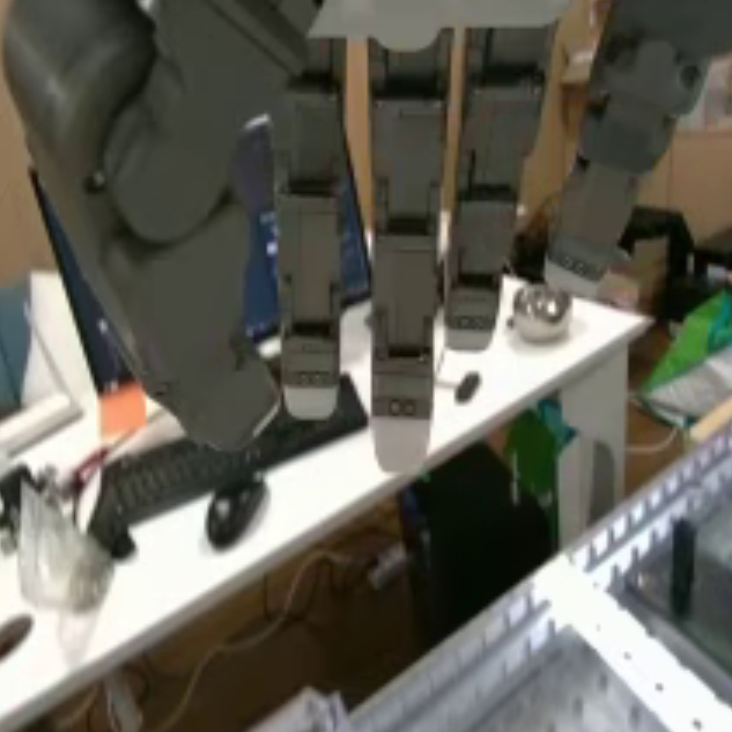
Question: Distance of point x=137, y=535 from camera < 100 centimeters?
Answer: Yes

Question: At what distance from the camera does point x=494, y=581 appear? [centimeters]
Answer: Approximately 99.5 centimeters

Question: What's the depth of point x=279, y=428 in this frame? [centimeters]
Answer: Approximately 81.2 centimeters

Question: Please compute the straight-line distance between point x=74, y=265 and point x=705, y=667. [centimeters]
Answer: Approximately 94.5 centimeters

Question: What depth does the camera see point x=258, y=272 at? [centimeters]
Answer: Approximately 92.2 centimeters

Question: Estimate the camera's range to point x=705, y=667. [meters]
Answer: Approximately 0.324 meters

